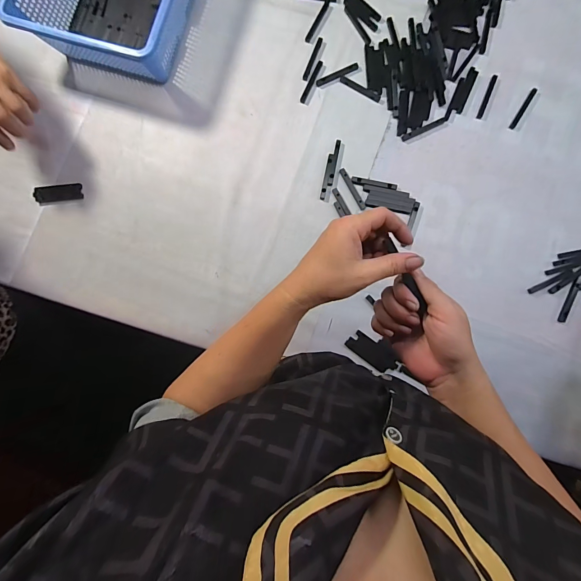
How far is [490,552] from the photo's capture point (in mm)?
193

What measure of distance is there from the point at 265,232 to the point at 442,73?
403 mm

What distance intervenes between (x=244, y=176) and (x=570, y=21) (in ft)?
2.025

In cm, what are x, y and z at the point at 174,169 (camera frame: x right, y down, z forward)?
(-19.6, -20.7, 56.8)

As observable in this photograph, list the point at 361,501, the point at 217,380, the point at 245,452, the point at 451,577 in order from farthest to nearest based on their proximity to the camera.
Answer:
the point at 217,380 > the point at 245,452 > the point at 361,501 > the point at 451,577

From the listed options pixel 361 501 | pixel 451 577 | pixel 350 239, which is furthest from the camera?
pixel 350 239

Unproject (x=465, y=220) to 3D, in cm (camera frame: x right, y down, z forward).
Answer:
(28.9, -11.6, 54.1)

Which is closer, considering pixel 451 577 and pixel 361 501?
pixel 451 577

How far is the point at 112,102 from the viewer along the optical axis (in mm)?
583

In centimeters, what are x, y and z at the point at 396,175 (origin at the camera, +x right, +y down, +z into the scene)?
(17.7, -19.3, 54.7)

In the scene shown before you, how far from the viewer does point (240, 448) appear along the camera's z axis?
235 mm

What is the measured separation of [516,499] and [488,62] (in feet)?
2.121

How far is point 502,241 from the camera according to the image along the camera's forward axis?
0.536m

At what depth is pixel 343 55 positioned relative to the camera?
55.9 centimetres

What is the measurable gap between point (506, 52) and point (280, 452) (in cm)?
70.9

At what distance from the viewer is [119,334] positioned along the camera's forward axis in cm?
82.4

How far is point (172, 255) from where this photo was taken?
55.8 centimetres

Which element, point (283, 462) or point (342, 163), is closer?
point (283, 462)

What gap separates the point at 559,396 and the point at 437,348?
375 millimetres

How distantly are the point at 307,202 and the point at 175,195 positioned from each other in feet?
0.731

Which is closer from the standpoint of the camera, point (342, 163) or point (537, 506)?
point (537, 506)

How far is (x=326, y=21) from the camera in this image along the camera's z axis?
56.2cm

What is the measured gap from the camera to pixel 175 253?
55.8cm
